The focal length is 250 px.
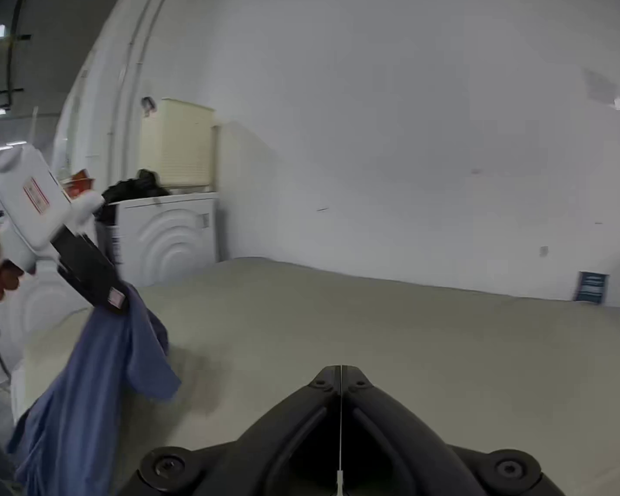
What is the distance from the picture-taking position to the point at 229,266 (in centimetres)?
113.6

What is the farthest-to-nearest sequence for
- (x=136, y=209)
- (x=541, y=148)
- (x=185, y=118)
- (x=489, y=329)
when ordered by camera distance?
(x=185, y=118) → (x=136, y=209) → (x=541, y=148) → (x=489, y=329)

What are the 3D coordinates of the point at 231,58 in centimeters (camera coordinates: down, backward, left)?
(-121.2, -125.1, 54.9)

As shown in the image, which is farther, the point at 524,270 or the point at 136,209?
the point at 136,209

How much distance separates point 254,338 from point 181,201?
0.856 m

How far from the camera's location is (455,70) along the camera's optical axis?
72.3 cm

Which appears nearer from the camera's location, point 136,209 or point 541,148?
point 541,148

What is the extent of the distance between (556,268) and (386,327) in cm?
81.7

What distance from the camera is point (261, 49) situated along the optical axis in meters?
1.141

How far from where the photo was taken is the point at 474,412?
0.271 meters

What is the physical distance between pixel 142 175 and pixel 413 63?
129.2 centimetres

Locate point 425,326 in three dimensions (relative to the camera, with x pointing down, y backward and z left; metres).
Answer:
(0.202, -0.565, -0.293)

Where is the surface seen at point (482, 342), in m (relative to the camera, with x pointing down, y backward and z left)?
(0.224, -0.459, -0.406)

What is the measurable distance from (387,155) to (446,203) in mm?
311

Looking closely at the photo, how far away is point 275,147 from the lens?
46.92 inches

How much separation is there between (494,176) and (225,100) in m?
1.499

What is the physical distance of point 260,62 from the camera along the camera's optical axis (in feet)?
3.804

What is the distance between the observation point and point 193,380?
38.8 cm

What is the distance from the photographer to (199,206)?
1191mm

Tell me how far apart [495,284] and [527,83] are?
877 millimetres

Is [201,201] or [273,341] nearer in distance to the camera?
[273,341]

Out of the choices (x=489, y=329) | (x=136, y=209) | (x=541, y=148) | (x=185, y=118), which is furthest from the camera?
(x=185, y=118)

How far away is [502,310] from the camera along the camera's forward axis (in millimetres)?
603
